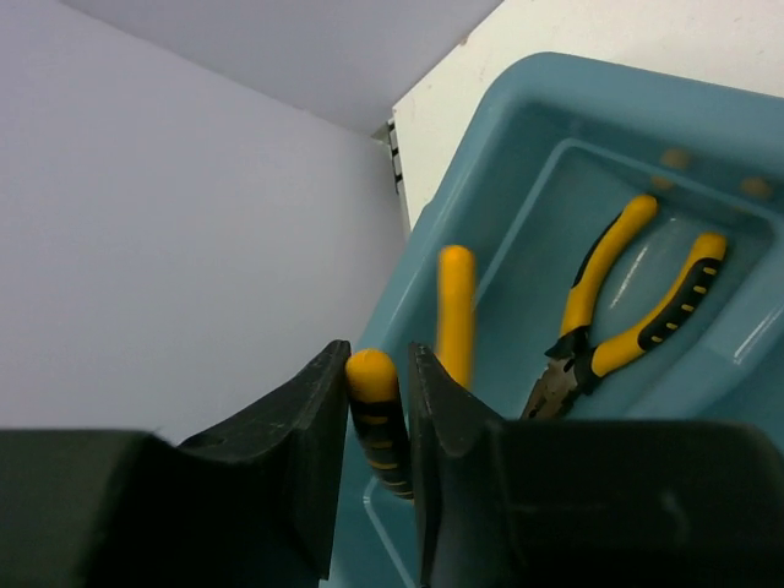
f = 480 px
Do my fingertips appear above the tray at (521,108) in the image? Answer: no
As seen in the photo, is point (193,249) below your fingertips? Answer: no
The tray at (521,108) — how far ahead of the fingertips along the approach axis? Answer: 11 cm
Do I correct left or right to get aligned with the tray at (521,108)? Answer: right
